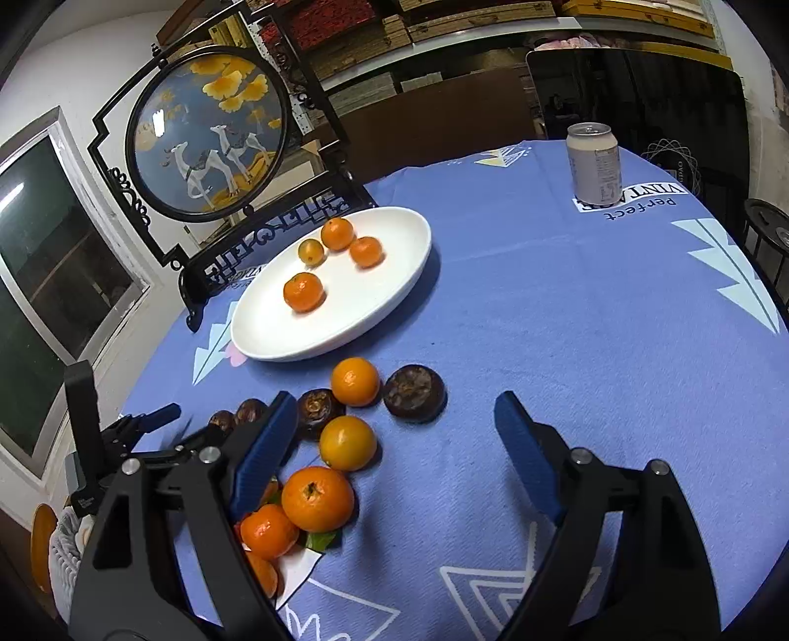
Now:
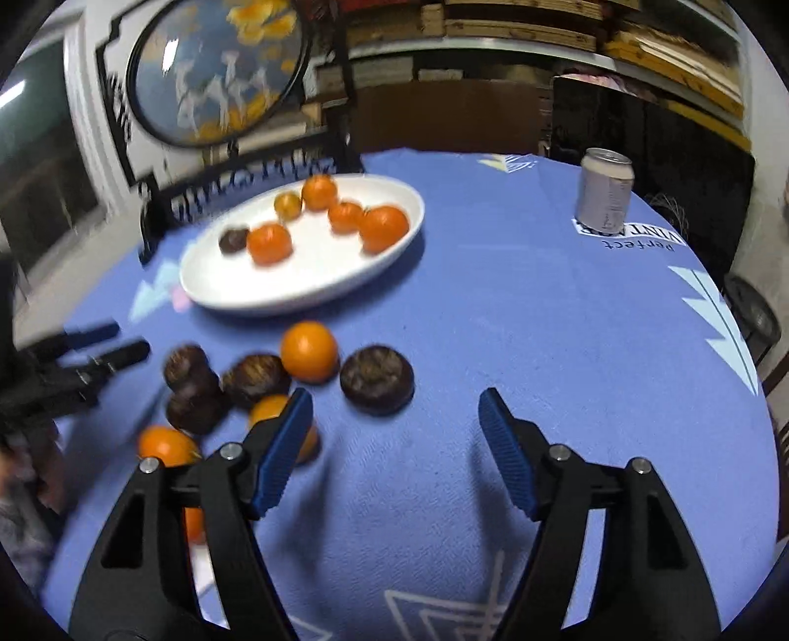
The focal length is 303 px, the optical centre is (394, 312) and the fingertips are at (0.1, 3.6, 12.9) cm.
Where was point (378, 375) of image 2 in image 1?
[412, 390]
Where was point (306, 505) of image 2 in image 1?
[371, 507]
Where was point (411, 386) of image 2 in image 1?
[443, 394]
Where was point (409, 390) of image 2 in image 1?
[442, 398]
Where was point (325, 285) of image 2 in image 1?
[358, 319]
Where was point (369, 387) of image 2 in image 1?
[407, 402]
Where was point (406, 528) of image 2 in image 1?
[451, 514]
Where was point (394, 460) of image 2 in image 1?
[436, 458]
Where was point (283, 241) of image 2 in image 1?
[314, 287]
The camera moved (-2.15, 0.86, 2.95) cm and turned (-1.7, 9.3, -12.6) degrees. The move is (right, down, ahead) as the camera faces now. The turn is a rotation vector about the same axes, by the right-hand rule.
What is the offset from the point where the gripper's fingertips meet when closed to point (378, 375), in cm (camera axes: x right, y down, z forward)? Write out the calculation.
Match in image 1: (412, 390)
Lens distortion: small
Without the rotation = (412, 390) rotated by (1.7, -9.3, 12.6) degrees = (347, 378)
Parallax in x = 347 - 378 = -31 px
Pixels from centre = 347 - 394 = -47 px
Depth = (focal length × move right - pixels from centre × move ahead) / parallax = (303 × (-2.15) - (-47) × 2.95) / (-31) = (-651.45 - (-138.65)) / (-31) = -512.8 / (-31) = 16.5 cm
Right of the camera = (x - centre x) × depth / focal length = (378 - 394) × 16.5 / 303 = -0.9 cm
Down from the camera = (y - centre y) × depth / focal length = (375 - 312) × 16.5 / 303 = 3.4 cm
Offset = (right, down, depth) - fingertips = (-0.9, 3.4, 16.5) - (0.1, 3.6, 12.9) = (-1.0, -0.2, 3.6) cm
Would closing now pinch that exact spot? no
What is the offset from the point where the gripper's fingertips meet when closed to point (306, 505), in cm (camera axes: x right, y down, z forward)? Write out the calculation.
Match in image 1: (371, 507)
Lens distortion: too large to triangulate
Estimated depth ≈ 12.7 cm
Right of the camera ≈ -4.5 cm
Down from the camera ≈ 9.8 cm
Offset = (right, down, depth) - fingertips = (-4.5, 9.8, 12.7) - (0.1, 3.6, 12.9) = (-4.6, 6.2, -0.2) cm
Would closing now pinch that exact spot? no
